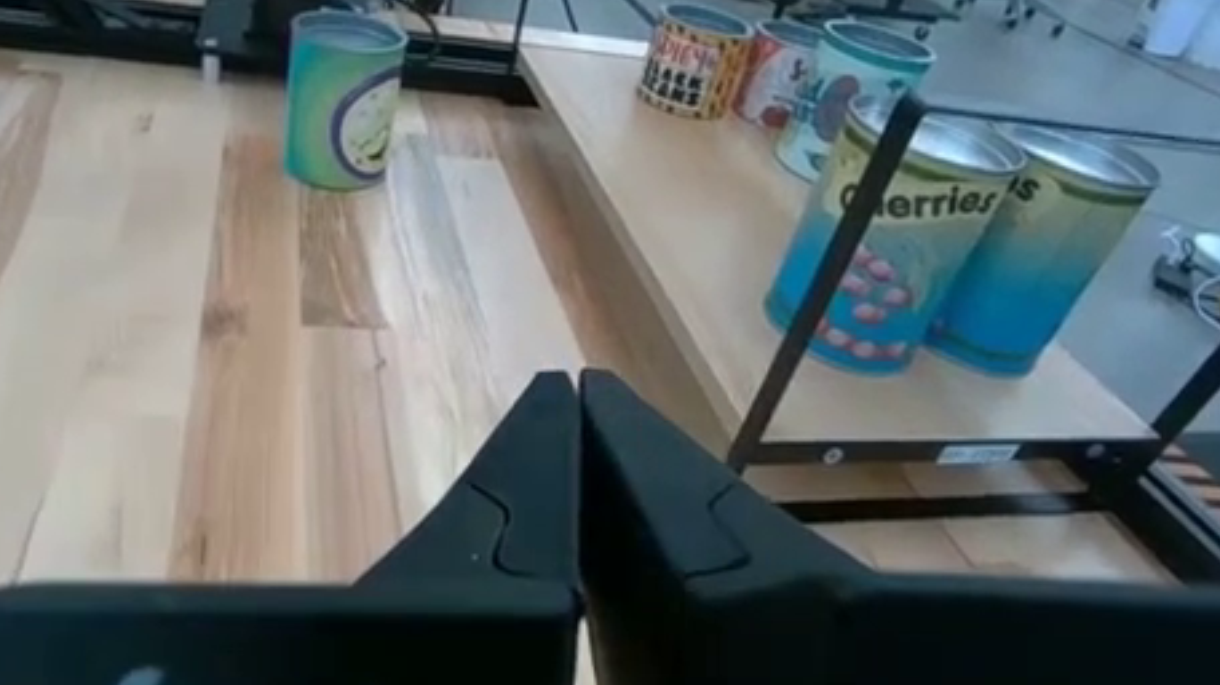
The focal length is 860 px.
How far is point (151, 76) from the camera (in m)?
0.591
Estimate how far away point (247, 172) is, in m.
0.504
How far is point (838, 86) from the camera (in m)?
0.505
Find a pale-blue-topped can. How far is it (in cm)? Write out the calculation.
Pixel: (349, 46)
Edge pixels: (329, 189), (351, 14)
Size in the image = sqrt((351 - 329)^2 + (189 - 14)^2) = 176 px
Physical size ≈ 10.3 cm
Depth = focal length * physical size / size in the image = 860 * 10.3 / 176 = 50.3 cm
